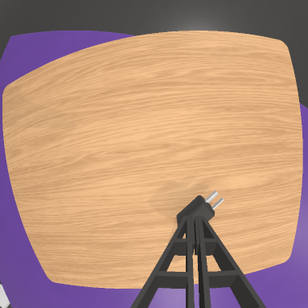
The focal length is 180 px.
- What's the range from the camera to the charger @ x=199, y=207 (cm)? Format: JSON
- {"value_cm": 18.1}
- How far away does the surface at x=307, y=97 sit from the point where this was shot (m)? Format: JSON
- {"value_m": 0.798}
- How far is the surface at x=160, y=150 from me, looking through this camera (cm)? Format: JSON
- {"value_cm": 21.0}
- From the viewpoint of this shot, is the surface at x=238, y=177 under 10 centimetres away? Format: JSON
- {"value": false}
